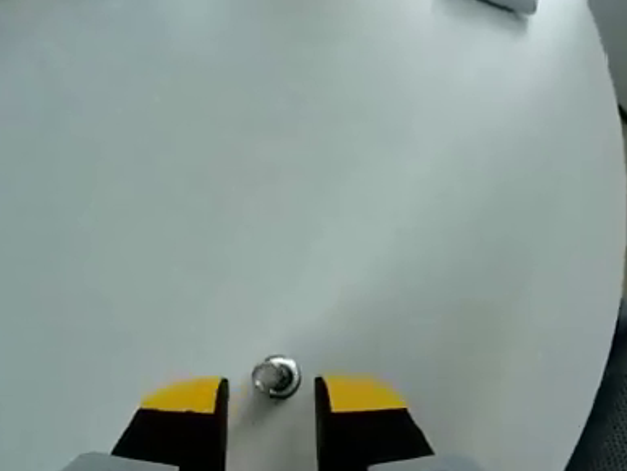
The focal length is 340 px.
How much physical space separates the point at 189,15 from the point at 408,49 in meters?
0.217

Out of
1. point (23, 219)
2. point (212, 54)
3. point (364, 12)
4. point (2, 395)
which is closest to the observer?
point (2, 395)

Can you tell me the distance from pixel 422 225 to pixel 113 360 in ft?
0.603

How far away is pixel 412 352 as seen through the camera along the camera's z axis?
0.522 ft

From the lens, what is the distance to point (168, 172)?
0.197 metres

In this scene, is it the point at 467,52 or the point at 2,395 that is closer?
the point at 2,395

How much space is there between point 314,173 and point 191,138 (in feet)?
0.280

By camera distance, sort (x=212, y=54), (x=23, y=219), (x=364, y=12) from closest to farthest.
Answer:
1. (x=23, y=219)
2. (x=212, y=54)
3. (x=364, y=12)

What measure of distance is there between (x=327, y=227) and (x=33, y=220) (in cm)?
20.2

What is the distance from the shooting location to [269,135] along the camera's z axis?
21.0 cm

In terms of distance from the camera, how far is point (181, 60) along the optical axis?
0.803ft

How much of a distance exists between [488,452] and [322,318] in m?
0.120

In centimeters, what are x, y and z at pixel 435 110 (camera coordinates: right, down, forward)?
(9.0, -8.8, 22.5)

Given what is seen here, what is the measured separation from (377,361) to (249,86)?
19.9 cm

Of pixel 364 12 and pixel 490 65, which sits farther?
pixel 364 12

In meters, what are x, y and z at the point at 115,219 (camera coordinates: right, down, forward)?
(-0.120, -0.010, 0.183)

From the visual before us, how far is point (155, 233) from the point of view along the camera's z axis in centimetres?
18.0

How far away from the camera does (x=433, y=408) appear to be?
147 millimetres

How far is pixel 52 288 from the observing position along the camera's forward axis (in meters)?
0.162

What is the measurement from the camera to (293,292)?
170mm

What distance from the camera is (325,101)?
8.82 inches

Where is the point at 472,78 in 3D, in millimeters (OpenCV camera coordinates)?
(139, -129, 245)
